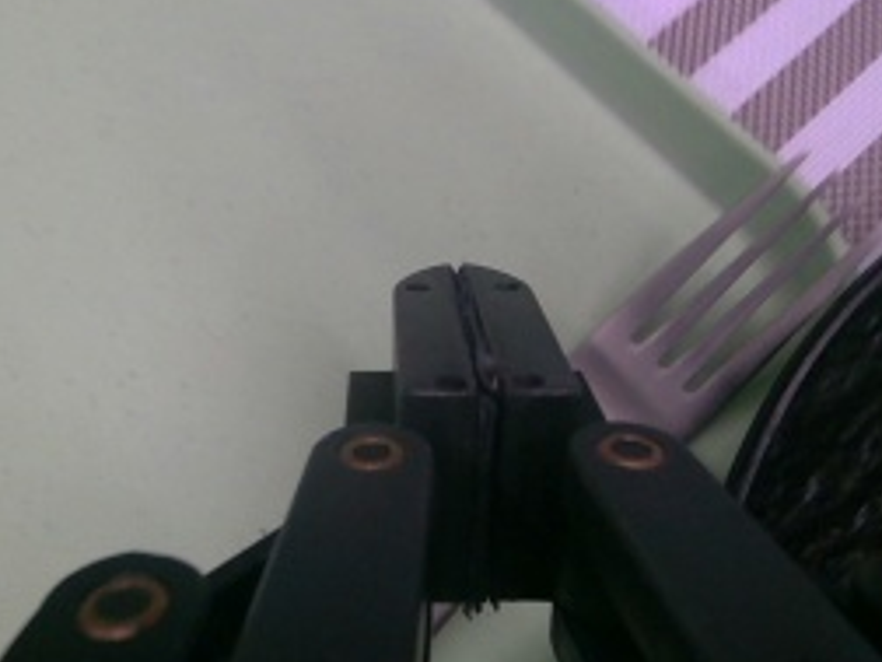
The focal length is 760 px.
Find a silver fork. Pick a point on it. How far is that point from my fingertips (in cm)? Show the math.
Where the fingertips would meet: pixel (450, 324), depth ~ 11.2 cm
Silver fork: pixel (663, 359), depth ~ 13.7 cm
Forward = object depth - fingertip depth = 13.7 - 11.2 = 2.5 cm
Right of the fingertips ~ 4.0 cm
Down from the fingertips ~ 0.8 cm
Straight-line distance = sqrt(forward**2 + right**2 + down**2) = sqrt(2.5**2 + 4.0**2 + 0.8**2) = 4.8 cm
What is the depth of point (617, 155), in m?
0.148
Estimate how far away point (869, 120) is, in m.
0.152
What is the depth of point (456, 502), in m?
0.072
